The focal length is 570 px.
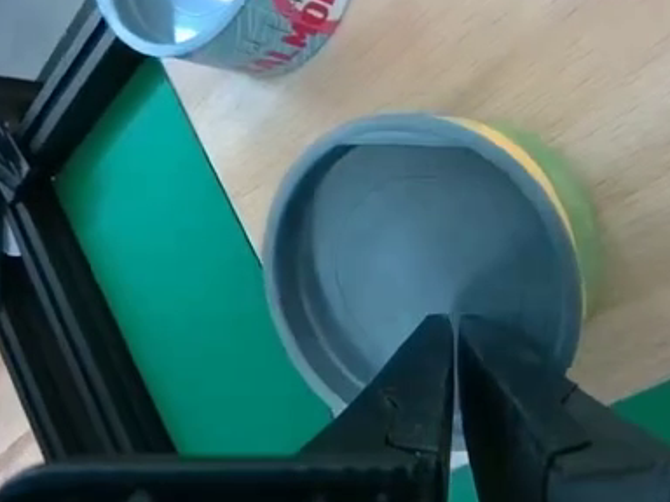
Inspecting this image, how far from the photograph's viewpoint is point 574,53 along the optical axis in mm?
124

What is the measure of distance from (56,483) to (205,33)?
135 millimetres

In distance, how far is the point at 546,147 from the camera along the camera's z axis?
13.0 centimetres

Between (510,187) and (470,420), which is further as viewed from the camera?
(510,187)

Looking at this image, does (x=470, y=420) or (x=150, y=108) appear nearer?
(x=470, y=420)

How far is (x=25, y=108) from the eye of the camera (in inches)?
12.55

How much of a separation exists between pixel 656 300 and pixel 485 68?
69mm

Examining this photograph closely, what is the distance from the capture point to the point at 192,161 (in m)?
0.255

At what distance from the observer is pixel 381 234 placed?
12.8cm

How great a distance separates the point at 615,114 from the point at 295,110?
0.306 ft

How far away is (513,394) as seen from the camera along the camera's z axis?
0.229 feet

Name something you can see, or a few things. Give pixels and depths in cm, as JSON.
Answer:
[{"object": "red-lettered label", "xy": [307, 9], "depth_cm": 15.6}, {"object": "yellow-green can", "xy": [365, 253], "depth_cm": 13.2}]

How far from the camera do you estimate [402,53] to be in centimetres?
15.1

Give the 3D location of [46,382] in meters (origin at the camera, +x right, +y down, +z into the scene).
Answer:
(-0.152, 0.070, 0.321)

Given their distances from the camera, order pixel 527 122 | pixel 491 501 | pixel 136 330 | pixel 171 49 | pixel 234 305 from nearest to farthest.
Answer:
1. pixel 491 501
2. pixel 527 122
3. pixel 171 49
4. pixel 234 305
5. pixel 136 330

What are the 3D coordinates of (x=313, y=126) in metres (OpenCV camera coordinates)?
(-0.006, -0.038, 0.172)

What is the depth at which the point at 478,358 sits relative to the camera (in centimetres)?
8.3

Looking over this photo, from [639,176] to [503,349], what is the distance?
0.204 feet
